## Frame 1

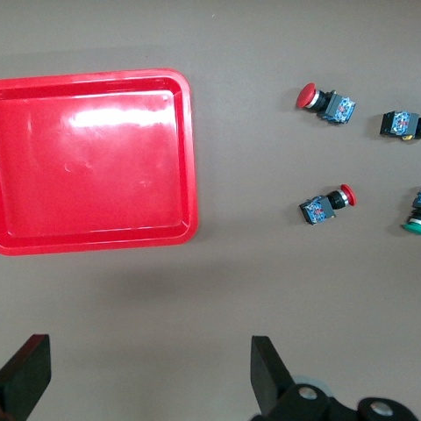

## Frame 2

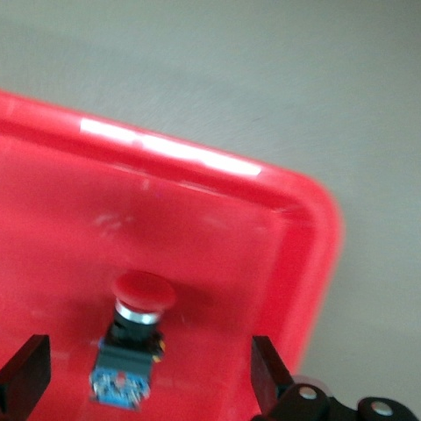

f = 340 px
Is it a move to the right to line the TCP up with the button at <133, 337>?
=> no
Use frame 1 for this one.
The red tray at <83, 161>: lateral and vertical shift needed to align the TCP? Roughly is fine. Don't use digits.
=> one hundred thirty-one millimetres to the left and one hundred twelve millimetres up
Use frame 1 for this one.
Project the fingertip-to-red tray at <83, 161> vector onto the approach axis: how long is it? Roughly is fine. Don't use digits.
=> three hundred eighty-three millimetres
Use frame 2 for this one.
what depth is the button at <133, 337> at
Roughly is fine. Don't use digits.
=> two hundred four millimetres
